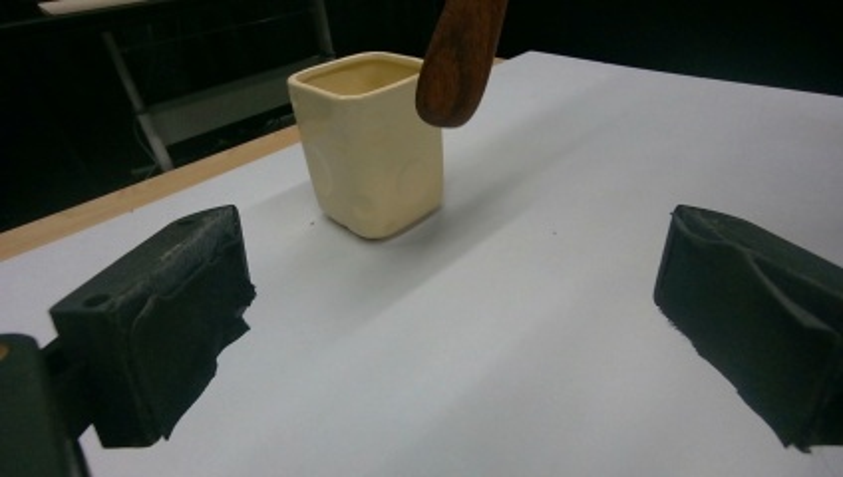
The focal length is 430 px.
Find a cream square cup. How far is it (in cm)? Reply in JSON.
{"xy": [372, 148], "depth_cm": 26.7}
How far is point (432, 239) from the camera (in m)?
0.317
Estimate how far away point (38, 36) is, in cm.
81.7
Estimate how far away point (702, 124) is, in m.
0.447
